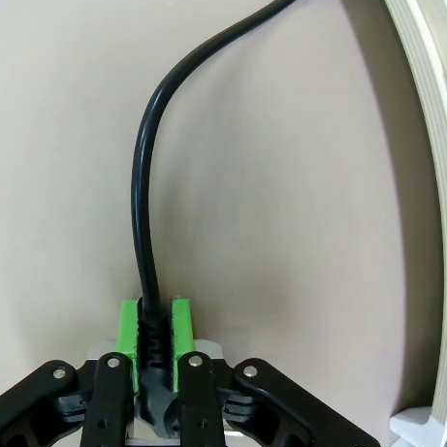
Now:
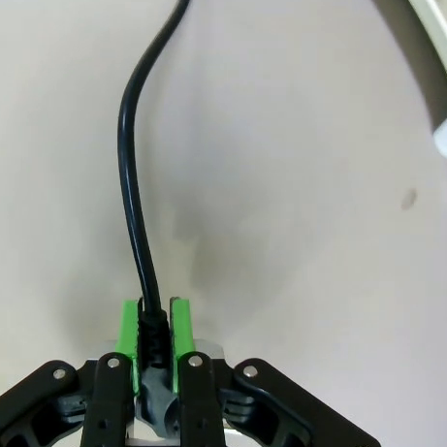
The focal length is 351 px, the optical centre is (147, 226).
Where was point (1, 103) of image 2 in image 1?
out of view
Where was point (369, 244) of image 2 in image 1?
out of view
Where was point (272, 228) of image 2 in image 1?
out of view
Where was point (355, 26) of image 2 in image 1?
[366, 313]
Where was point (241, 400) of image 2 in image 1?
on the gripper
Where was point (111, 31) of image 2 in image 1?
[63, 268]
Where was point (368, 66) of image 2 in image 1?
[356, 360]
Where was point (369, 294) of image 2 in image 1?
out of view
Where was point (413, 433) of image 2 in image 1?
out of view
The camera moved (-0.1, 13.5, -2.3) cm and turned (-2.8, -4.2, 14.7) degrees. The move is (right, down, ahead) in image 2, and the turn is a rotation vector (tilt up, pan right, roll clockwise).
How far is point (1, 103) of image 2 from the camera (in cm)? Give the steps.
In image 1: out of view, so can't triangulate
Depth by eye: about 19.6 cm
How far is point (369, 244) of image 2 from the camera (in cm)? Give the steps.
In image 1: out of view, so can't triangulate
Depth by eye: about 19.2 cm
